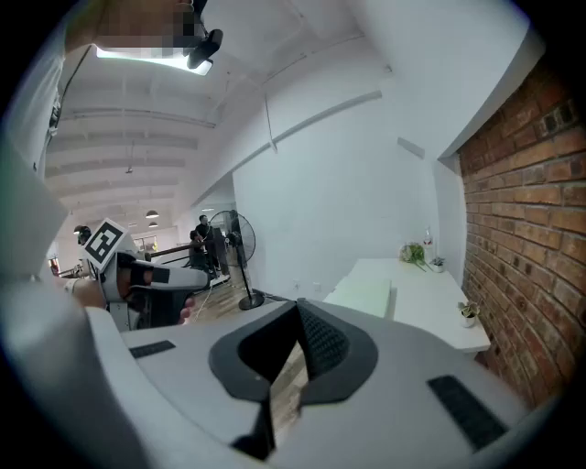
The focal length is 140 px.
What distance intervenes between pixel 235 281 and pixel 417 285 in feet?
10.571

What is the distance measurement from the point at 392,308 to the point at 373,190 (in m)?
0.922

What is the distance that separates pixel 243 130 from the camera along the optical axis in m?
1.804

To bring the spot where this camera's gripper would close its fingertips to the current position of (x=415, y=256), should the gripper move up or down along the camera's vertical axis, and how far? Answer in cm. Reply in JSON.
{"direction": "down", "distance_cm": 10.5}

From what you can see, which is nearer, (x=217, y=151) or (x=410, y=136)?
(x=410, y=136)

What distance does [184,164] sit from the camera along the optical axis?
3.761 m

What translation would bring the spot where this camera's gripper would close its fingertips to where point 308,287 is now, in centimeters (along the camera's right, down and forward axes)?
(16.4, 60.0, 150.4)

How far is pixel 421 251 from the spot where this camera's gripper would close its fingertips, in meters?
1.073

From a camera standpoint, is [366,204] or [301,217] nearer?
[366,204]

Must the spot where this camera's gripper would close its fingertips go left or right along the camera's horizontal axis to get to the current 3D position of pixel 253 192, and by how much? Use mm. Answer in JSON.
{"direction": "left", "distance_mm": 598}

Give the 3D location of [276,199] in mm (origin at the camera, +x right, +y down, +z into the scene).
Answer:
(-222, -418, 1670)

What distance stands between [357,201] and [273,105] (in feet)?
5.302

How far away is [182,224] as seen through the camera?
4328 mm

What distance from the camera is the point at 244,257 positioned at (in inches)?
88.12

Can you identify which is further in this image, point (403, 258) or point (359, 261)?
point (359, 261)

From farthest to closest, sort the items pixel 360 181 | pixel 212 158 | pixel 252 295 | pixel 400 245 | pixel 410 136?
pixel 212 158 > pixel 252 295 > pixel 360 181 > pixel 400 245 > pixel 410 136

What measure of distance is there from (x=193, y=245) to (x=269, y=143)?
2.616m

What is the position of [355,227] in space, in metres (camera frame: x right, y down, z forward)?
(0.539, -0.049, 1.176)

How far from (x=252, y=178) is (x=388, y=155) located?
1695 millimetres

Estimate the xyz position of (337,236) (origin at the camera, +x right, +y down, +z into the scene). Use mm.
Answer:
(404, 35, 1292)

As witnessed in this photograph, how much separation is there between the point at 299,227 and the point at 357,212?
0.638 m

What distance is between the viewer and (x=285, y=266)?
1.764m

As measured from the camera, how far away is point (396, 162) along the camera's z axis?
2.908ft

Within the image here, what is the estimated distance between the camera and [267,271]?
2.000 metres

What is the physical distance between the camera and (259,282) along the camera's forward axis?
2.186 meters

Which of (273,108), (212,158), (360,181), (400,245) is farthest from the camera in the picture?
(212,158)

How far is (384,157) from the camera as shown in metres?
0.936
